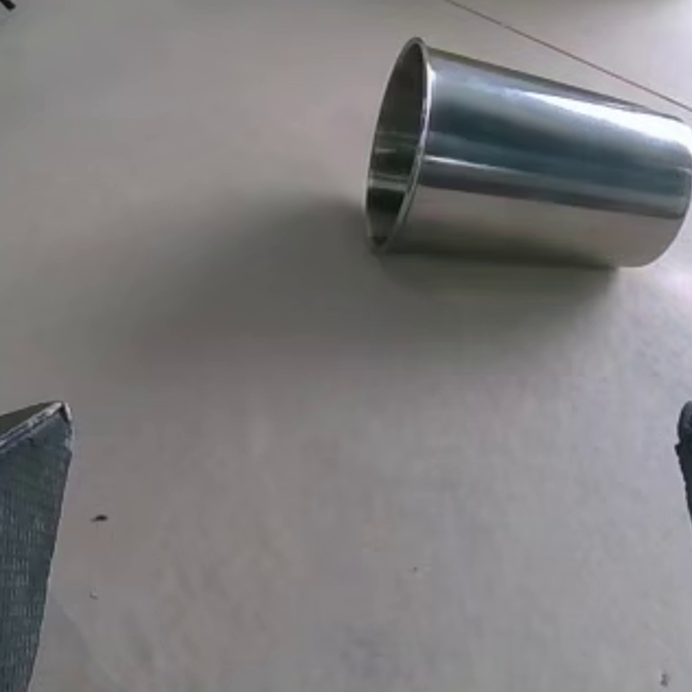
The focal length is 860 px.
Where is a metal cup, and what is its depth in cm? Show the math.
Pixel: (498, 160)
Edges: (374, 138), (680, 225)
Size in the image = sqrt((680 - 374)**2 + (225 - 138)**2) = 318 px
Actual size ~ 9.3 cm
Depth = focal length * actual size / size in the image = 860 * 9.3 / 318 = 25.2 cm
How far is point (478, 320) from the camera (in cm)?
23.7
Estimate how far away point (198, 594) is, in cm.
17.6
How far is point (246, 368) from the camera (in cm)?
21.8
